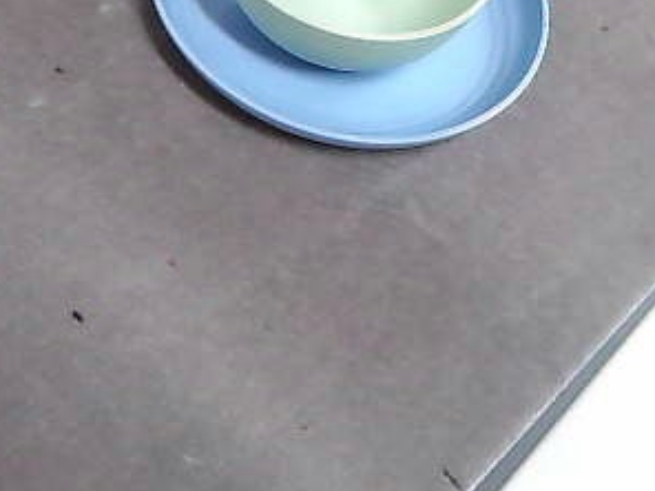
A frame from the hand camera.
plate in frame	YES.
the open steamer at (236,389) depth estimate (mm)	Can't see any open steamer.
